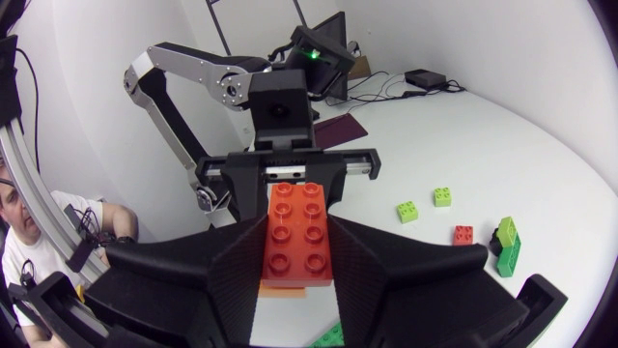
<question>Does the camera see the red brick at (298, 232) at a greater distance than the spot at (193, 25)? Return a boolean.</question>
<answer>false</answer>
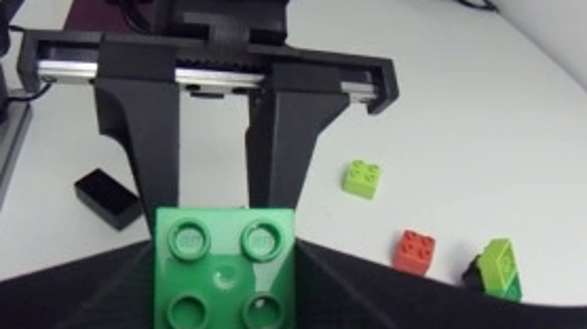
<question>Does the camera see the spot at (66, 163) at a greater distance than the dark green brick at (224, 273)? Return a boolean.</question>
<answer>true</answer>
